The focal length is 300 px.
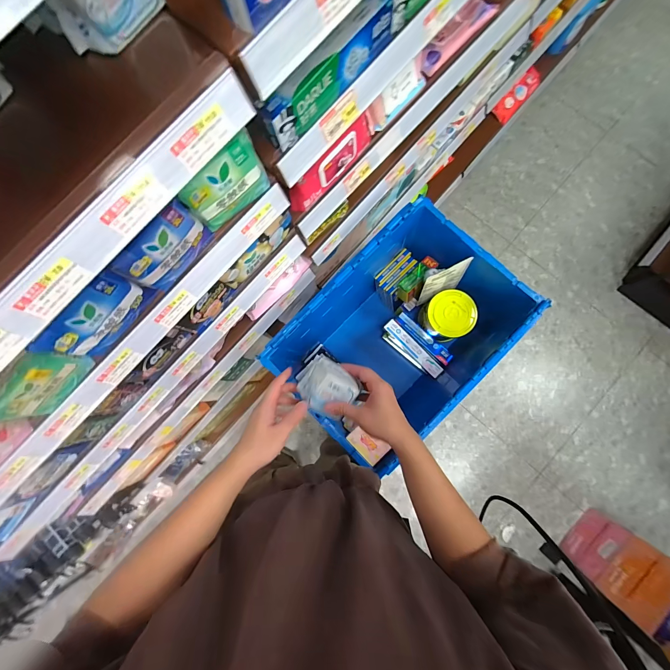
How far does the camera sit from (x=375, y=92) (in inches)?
18.61

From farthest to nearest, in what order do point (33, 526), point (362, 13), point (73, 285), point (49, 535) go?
point (49, 535) → point (33, 526) → point (362, 13) → point (73, 285)

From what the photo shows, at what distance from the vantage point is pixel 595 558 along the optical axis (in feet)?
4.30

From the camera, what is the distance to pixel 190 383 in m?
0.78

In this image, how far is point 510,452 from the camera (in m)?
1.56

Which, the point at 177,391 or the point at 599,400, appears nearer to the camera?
the point at 177,391

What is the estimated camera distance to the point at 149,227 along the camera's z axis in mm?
351

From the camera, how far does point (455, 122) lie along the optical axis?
1058mm

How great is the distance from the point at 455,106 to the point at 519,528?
5.889 feet

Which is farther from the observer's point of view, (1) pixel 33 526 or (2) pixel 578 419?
(2) pixel 578 419

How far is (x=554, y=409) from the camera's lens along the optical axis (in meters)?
1.55

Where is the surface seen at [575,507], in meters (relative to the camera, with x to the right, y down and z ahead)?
(1.197, 0.859, 1.501)

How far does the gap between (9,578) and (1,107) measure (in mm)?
1255

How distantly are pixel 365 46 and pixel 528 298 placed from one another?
64.4 cm

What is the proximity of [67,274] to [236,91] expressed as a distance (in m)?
0.24

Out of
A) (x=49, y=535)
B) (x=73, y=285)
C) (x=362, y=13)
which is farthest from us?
(x=49, y=535)

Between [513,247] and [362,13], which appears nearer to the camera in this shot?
[362,13]

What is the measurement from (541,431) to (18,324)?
1931 millimetres

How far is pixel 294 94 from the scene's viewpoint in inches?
14.95

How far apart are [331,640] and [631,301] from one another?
212.8 centimetres

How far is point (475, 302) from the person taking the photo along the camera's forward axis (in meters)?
0.91

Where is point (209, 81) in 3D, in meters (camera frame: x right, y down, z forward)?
(-0.116, -0.234, 0.278)

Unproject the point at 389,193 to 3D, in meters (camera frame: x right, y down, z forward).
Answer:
(0.181, -0.471, 1.004)
